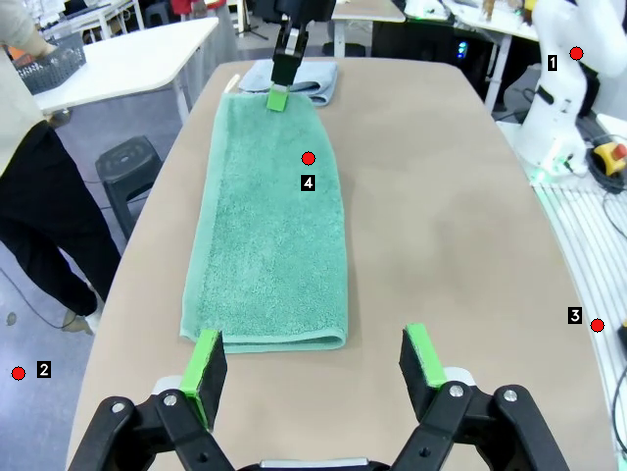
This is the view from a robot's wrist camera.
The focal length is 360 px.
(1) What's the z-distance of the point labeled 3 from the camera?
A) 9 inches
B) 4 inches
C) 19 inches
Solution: C)
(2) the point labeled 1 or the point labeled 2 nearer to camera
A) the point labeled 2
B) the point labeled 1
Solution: B)
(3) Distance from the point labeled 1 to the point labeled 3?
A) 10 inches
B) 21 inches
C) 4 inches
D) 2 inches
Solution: B)
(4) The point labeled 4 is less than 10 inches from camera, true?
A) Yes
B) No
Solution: B)
